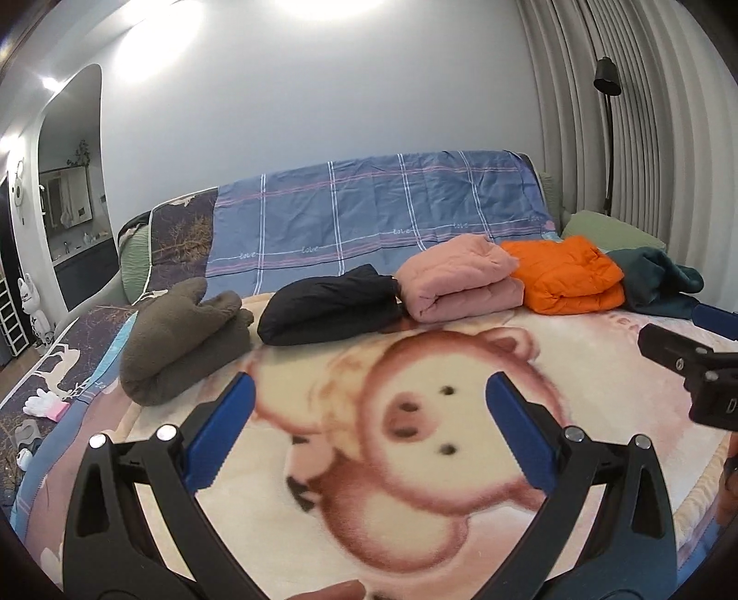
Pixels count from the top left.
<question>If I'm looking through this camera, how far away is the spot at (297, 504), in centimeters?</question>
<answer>approx. 21.3 centimeters</answer>
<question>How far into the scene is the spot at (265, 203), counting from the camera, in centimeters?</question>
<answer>approx. 112.0 centimeters</answer>
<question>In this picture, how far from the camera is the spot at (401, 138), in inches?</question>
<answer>approx. 49.4 inches</answer>
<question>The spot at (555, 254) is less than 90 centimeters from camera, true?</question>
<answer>yes</answer>
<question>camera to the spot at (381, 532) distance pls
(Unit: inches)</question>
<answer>approx. 7.2 inches</answer>
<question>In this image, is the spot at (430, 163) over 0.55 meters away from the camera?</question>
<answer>yes</answer>
